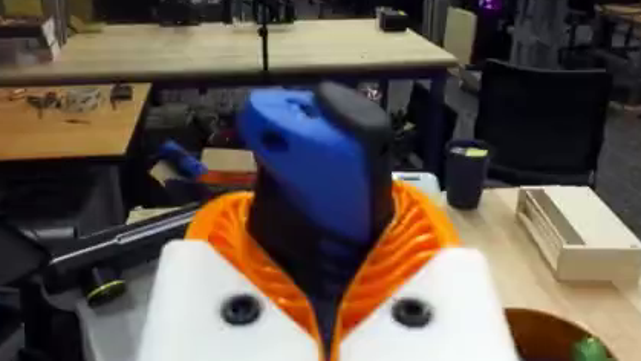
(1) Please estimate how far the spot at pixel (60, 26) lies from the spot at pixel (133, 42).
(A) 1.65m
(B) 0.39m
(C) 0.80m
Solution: B
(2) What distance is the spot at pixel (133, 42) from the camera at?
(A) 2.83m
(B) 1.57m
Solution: A
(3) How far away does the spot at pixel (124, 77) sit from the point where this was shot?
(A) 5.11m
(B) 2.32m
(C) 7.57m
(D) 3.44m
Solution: B
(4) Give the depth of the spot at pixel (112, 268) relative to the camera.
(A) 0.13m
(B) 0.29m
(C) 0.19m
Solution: B
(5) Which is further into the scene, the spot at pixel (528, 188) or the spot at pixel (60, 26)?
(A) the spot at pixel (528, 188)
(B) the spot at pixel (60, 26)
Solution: B
